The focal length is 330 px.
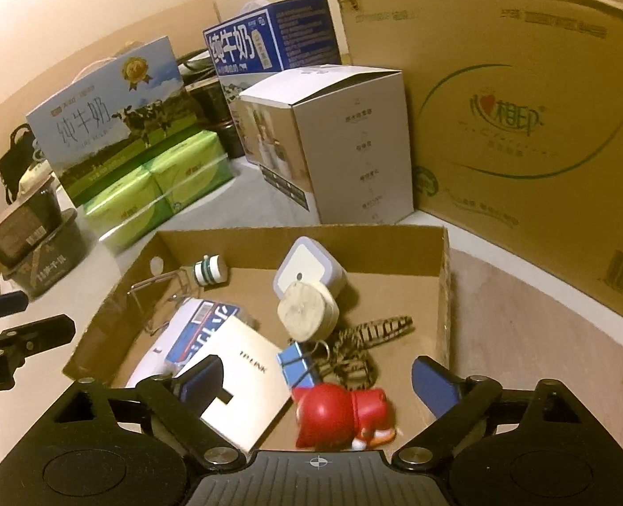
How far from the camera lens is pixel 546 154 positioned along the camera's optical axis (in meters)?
0.22

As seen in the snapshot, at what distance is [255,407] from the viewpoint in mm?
240

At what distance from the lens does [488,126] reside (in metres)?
0.26

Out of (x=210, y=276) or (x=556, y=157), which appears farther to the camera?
(x=210, y=276)

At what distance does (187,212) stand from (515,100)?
0.50 m

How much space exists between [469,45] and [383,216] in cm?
21.3

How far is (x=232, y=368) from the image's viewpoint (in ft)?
0.84

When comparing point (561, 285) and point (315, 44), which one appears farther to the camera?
point (315, 44)

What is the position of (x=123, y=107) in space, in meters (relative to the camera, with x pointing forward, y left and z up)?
(0.454, 0.314, 0.252)

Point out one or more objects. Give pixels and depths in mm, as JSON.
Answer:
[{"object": "white router box", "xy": [248, 377], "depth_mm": 254}, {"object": "shallow brown cardboard tray", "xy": [445, 293], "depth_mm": 224}]

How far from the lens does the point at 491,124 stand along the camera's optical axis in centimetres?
25.4

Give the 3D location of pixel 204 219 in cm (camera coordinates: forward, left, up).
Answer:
(50.6, 16.9, 5.5)

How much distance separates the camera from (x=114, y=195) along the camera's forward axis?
0.46m

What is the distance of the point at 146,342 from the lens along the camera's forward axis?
33.7 cm

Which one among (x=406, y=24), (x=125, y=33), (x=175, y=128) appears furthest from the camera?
(x=125, y=33)

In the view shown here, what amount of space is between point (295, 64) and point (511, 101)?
0.838ft

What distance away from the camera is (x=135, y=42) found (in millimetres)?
1141

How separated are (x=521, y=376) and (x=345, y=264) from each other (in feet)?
0.66
